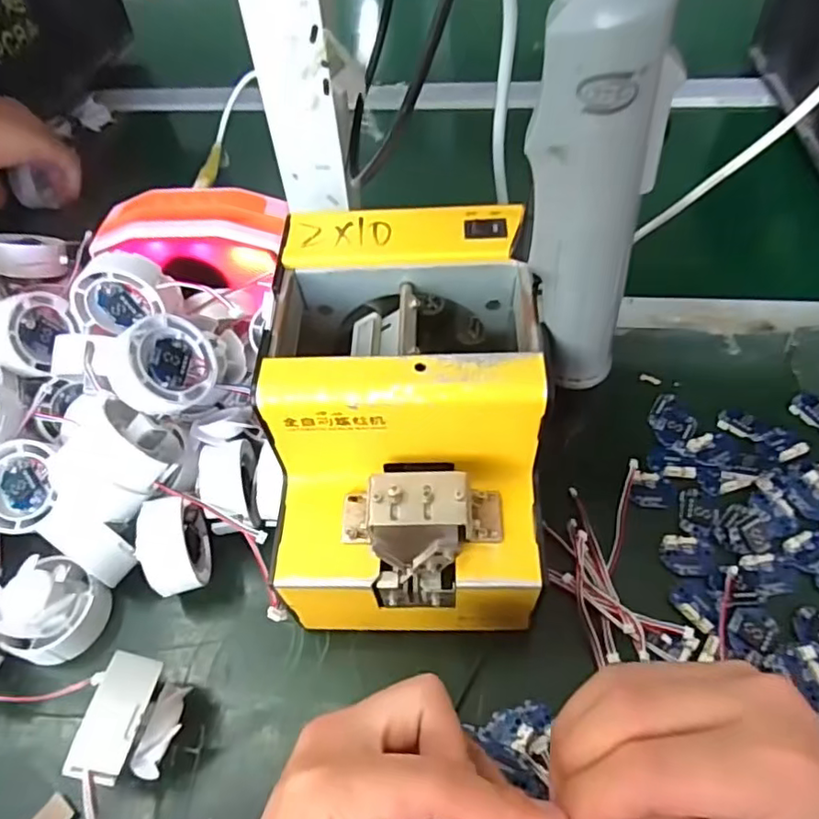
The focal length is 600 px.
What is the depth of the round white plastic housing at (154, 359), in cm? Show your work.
Edge pixels: (103, 366), (219, 366)
Actual span: about 6.6 cm
Apparent span = 219 - 103 = 116 px
Depth = focal length * actual span / apparent span = 600 * 6.6 / 116 = 34.1 cm
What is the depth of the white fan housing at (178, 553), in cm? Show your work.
Edge pixels: (167, 496), (167, 597)
Actual span: about 5.8 cm
Apparent span = 597 - 496 = 101 px
Depth = focal length * actual span / apparent span = 600 * 5.8 / 101 = 34.5 cm
